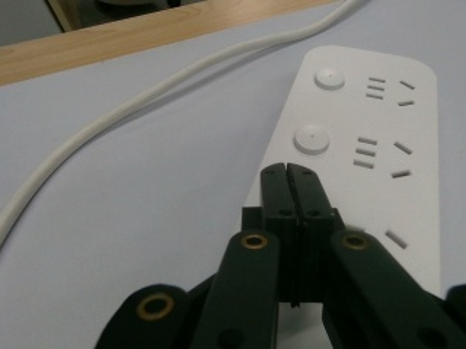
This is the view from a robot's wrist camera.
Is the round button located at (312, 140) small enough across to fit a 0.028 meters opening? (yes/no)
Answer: Yes.
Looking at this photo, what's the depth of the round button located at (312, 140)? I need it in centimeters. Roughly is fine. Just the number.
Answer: 13
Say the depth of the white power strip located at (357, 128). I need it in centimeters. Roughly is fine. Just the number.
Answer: 13
